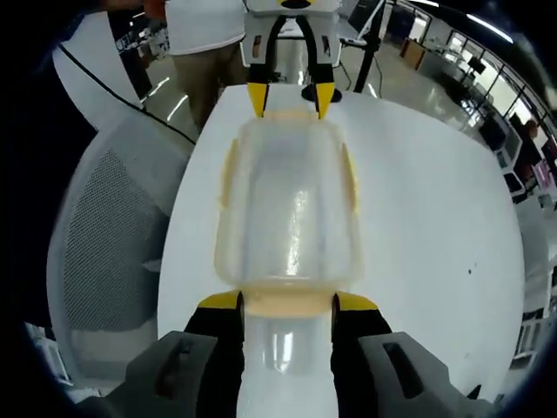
Of pixel (x=258, y=320) and pixel (x=329, y=72), which one is farther from the camera?
Answer:
pixel (x=258, y=320)
Does pixel (x=348, y=66) fall at a range of less than 50 in from the camera? Reply YES or NO.
Answer:
NO
Estimate the camera's range to pixel (x=404, y=164). (Unit: inches) Just the number.
Answer:
13
